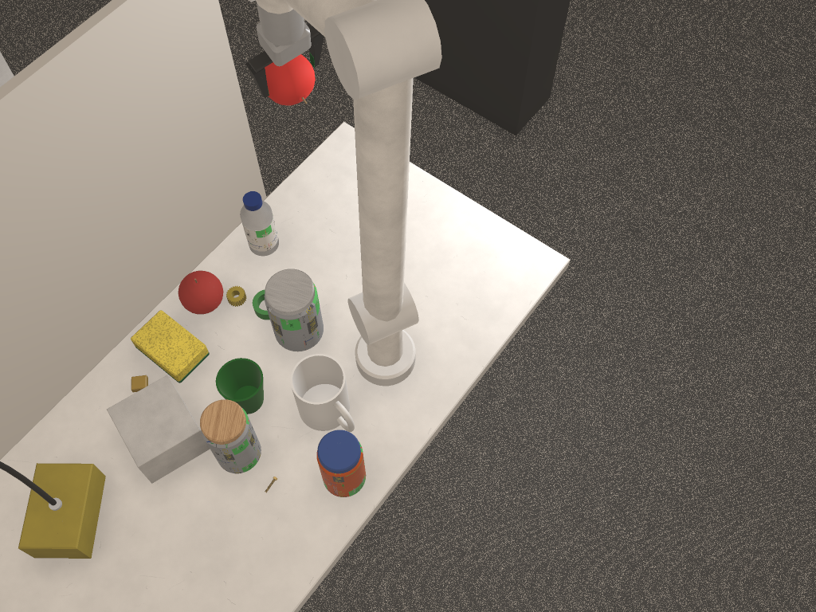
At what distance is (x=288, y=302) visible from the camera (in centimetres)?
130.9

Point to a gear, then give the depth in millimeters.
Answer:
[236, 300], 1452 millimeters

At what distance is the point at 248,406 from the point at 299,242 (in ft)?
1.080

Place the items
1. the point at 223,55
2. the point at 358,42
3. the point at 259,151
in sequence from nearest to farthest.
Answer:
the point at 358,42, the point at 223,55, the point at 259,151

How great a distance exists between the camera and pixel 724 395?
2.335 metres

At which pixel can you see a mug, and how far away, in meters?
(320, 386), 1.392 meters

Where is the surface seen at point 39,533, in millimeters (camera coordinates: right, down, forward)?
(-514, 317, 1222)

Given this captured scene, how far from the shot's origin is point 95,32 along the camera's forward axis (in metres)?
1.433

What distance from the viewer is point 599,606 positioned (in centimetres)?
208.0

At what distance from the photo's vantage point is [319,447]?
121.6 centimetres

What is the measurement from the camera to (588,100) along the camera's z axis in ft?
9.244

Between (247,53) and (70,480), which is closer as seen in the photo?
(70,480)

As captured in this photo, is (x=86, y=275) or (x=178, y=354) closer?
(x=178, y=354)

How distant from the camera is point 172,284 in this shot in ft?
6.750

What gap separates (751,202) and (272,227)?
5.668 feet

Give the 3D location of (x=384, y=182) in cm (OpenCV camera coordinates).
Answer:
(-2.5, -12.9, 91.9)

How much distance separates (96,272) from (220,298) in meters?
0.493

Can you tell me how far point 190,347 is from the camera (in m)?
1.393

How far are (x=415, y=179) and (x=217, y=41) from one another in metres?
0.492
